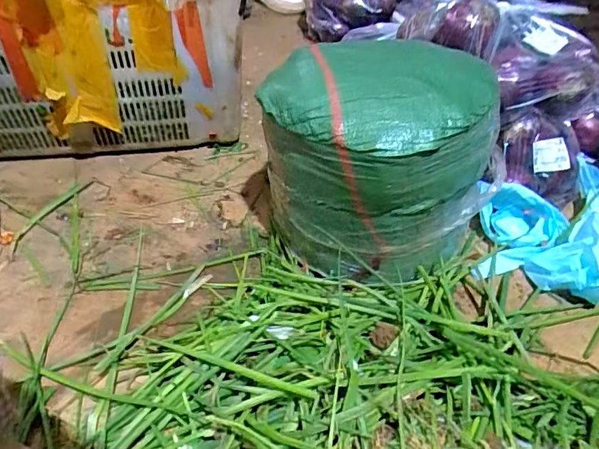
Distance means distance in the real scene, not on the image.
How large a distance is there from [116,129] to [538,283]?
2.442 feet

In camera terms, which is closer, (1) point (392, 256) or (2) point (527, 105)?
(1) point (392, 256)

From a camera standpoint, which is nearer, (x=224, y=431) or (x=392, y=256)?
(x=224, y=431)

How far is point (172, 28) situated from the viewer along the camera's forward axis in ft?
2.415

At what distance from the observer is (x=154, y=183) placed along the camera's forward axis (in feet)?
2.735

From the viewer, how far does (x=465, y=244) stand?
749 mm

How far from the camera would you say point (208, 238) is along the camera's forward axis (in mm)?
732

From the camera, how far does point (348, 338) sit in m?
0.542

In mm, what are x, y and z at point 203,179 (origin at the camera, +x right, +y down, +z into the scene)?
(-175, -82, 855)

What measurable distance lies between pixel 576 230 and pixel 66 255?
753mm

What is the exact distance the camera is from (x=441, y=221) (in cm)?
60.1

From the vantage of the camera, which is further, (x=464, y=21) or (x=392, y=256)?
(x=464, y=21)

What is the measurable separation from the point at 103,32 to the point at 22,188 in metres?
0.311

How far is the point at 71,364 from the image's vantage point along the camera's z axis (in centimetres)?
55.3

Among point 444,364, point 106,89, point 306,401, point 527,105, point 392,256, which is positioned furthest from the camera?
point 106,89

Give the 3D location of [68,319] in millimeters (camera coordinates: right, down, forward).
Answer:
(-301, 125, 605)

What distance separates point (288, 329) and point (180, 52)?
530 mm

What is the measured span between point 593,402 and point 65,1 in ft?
2.783

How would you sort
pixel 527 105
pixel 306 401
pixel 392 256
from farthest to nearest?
pixel 527 105
pixel 392 256
pixel 306 401

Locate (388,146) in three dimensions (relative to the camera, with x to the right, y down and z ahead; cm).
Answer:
(9.5, -8.3, 50.9)

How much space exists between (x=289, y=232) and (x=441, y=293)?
0.236 m

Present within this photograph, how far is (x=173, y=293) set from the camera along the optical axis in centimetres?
64.4

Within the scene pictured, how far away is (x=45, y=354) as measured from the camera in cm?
55.8
